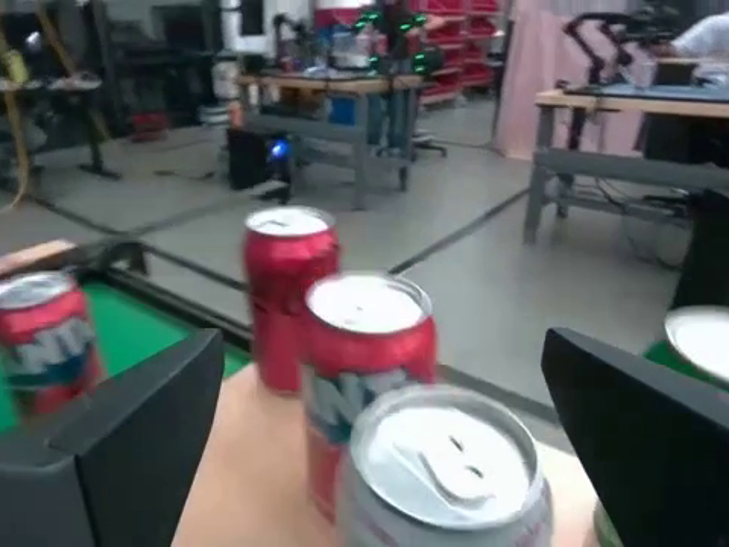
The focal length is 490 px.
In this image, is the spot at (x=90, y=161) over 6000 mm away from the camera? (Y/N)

N

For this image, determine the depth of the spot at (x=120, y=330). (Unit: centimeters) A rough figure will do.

50 cm

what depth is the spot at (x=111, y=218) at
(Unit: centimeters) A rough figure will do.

313 cm

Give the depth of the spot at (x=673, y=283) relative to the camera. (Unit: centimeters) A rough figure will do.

239 cm

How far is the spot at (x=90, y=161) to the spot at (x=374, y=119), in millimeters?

2656 mm

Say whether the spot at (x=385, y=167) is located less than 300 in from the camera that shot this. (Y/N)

Y

